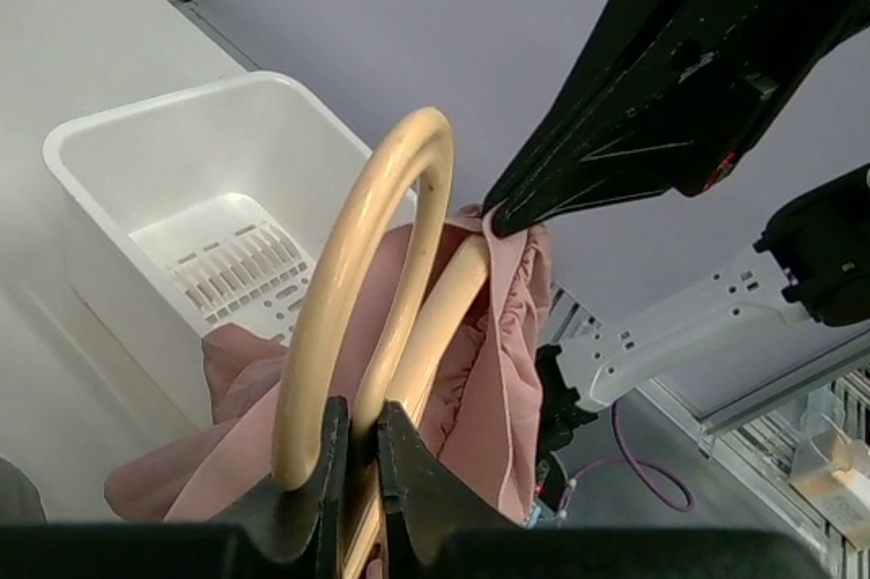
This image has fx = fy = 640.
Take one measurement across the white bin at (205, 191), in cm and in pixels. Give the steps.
True size: about 29.0 cm
Opposite edges: (96, 314), (308, 93)
Apparent size = sqrt((308 - 96)^2 + (314 - 93)^2) = 306 px
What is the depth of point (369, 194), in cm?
9.6
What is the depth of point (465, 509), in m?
0.083
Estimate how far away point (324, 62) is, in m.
0.926
